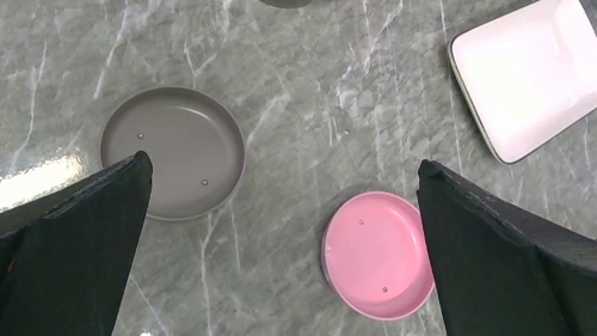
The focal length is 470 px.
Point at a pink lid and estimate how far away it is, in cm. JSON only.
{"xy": [376, 264], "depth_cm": 43.6}
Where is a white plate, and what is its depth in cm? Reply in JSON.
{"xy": [533, 73], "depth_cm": 57.3}
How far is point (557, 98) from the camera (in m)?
0.58
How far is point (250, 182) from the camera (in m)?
0.41
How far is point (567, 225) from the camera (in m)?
0.56
